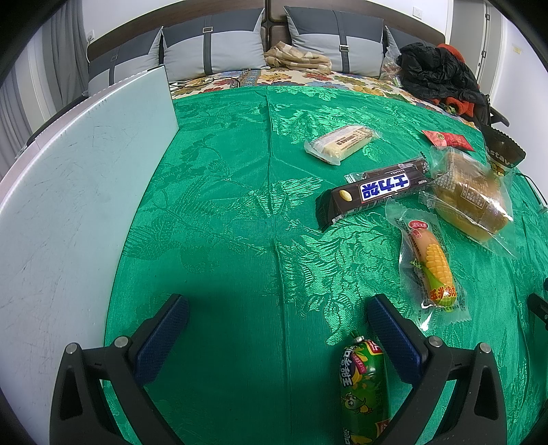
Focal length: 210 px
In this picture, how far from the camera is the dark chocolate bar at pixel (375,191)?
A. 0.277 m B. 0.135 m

B

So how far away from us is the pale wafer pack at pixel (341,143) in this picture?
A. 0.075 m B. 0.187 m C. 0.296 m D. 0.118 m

B

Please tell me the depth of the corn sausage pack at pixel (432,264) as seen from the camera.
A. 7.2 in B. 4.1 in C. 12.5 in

B

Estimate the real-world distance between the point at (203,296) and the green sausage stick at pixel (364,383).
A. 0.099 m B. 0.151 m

A

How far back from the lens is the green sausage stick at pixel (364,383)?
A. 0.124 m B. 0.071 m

B

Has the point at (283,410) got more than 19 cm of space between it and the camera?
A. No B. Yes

A

